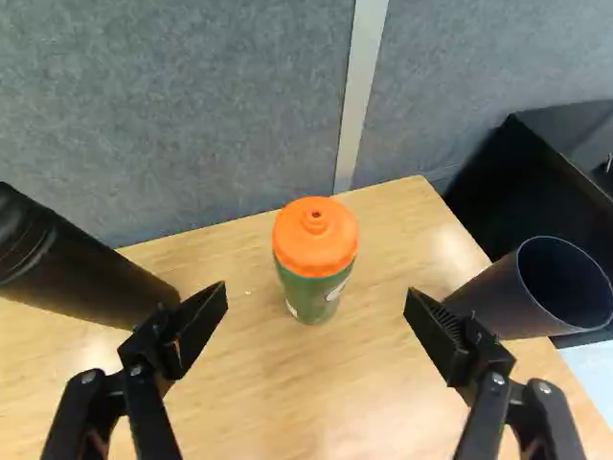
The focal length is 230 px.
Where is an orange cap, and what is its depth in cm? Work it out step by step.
Pixel: (316, 229)
Edge pixels: (272, 237), (357, 237)
Span in the image = 357 - 272 = 85 px
Real span ≈ 6.6 cm
Depth = focal length * real span / span in the image = 230 * 6.6 / 85 = 17.9 cm
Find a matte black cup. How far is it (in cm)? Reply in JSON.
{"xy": [546, 289], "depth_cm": 25.5}
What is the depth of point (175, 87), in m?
0.256
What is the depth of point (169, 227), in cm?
42.9
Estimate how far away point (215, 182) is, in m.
0.382
